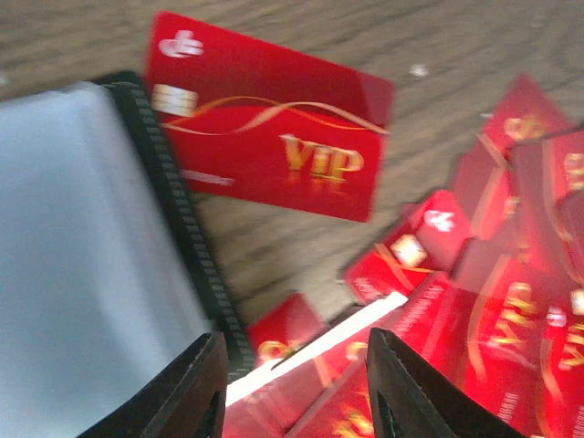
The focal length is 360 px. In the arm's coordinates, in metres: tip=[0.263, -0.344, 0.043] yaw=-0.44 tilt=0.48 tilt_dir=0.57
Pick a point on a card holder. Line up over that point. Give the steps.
Card holder: at (82, 255)
Spot straight below the gripper: (273, 318)
Offset right in the picture ≈ -0.056 m
Offset up in the picture ≈ 0.025 m
Picture right, in the arm's axes = (cos(yaw), sin(yaw)) = (cos(-0.44), sin(-0.44)) = (0.905, -0.426)
Picture up, in the arm's axes = (-sin(yaw), cos(yaw)) = (0.426, 0.905)
Move = offset right × picture right + offset up × picture up = -0.056 × (0.905, -0.426) + 0.025 × (0.426, 0.905) = (-0.040, 0.046) m
Goal = tip + move = (0.263, -0.344) + (-0.040, 0.046) = (0.223, -0.298) m
Distance to move = √((-0.040)² + 0.046²) = 0.061 m
Lined up before the move (within 0.02 m)? 0.061 ≥ 0.02, so no
